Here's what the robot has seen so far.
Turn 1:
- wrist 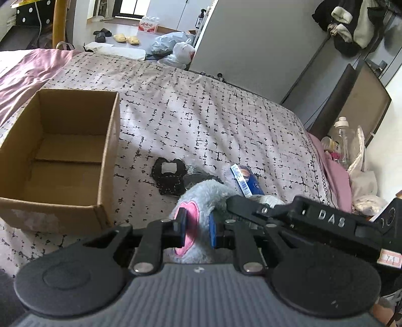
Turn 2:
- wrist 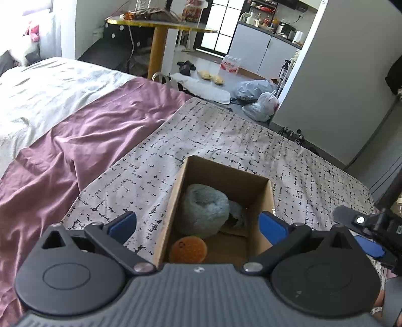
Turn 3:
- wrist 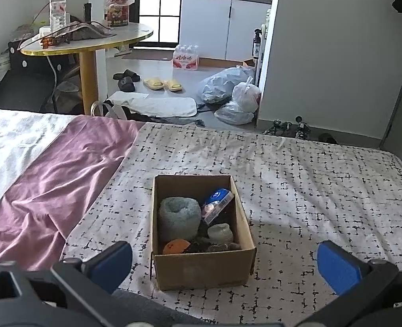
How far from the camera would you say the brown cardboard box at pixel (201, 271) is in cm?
About 41.7 cm from the camera.

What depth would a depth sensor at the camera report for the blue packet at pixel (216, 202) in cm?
Roughly 52.3 cm from the viewpoint.

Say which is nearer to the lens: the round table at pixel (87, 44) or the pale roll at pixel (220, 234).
The pale roll.

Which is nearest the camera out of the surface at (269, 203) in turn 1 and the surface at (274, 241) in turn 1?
the surface at (274, 241) in turn 1

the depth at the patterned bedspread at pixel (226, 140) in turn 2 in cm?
The depth is 51.7 cm.

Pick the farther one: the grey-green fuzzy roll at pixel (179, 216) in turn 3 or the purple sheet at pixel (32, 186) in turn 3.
The more distant is the purple sheet.

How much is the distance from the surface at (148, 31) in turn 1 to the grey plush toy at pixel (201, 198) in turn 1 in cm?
252.4 cm

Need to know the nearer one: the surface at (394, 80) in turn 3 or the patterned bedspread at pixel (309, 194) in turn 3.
The patterned bedspread at pixel (309, 194) in turn 3 is closest.

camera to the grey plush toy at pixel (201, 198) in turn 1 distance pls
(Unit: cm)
Looks like 14.2 cm.

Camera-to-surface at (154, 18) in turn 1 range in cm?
About 176.2 cm.

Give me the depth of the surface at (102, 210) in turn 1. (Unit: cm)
Roughly 15.2 cm from the viewpoint.

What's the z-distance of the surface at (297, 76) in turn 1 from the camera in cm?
About 134.5 cm from the camera.

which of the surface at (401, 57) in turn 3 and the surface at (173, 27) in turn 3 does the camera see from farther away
The farther one is the surface at (173, 27) in turn 3.

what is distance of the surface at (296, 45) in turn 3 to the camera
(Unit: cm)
153.6 cm.

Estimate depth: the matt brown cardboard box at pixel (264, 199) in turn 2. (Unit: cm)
Around 30.4 cm.

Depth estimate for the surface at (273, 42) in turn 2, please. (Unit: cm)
The surface at (273, 42) in turn 2 sits about 187.0 cm away.

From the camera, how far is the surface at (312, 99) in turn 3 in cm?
170.6 cm from the camera.

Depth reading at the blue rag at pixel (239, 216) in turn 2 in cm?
That's 31.2 cm.

